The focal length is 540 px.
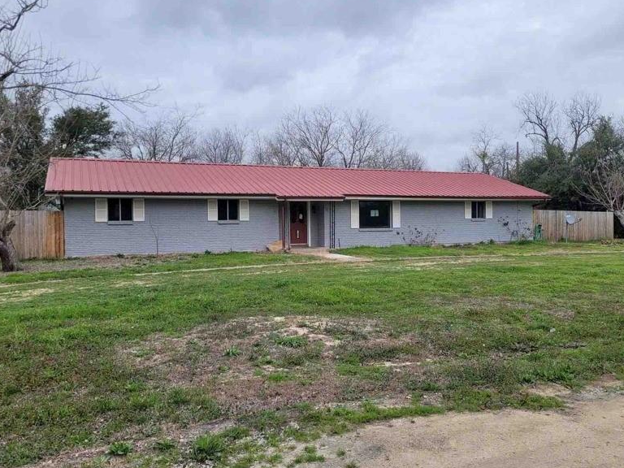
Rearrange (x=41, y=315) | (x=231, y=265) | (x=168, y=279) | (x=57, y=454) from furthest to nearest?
(x=231, y=265) > (x=168, y=279) > (x=41, y=315) > (x=57, y=454)

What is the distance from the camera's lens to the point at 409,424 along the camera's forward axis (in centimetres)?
413

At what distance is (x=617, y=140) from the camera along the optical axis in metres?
31.9

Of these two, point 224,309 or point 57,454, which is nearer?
point 57,454

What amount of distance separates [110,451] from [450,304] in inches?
236

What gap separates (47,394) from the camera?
4729 mm

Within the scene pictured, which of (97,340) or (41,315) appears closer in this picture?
(97,340)

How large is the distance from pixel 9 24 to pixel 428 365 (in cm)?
999

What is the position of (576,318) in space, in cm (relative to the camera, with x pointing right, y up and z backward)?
(373, -120, -765)

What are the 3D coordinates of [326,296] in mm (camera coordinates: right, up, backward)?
(232, -1031, -8857)

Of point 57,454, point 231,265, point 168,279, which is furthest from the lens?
point 231,265

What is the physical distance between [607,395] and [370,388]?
213cm

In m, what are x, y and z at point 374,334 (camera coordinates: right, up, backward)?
(0.78, -1.25, -6.76)

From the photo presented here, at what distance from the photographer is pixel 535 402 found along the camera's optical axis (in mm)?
4614

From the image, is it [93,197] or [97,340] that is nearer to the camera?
[97,340]

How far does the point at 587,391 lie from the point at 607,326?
2709 millimetres

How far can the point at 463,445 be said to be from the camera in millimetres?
3759

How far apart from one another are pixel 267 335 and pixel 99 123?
3074cm

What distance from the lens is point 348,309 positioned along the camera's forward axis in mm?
8083

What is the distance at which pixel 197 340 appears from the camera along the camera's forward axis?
647 cm

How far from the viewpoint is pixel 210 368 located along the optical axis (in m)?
5.47

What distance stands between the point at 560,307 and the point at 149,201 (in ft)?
50.4

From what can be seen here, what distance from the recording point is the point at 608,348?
624cm
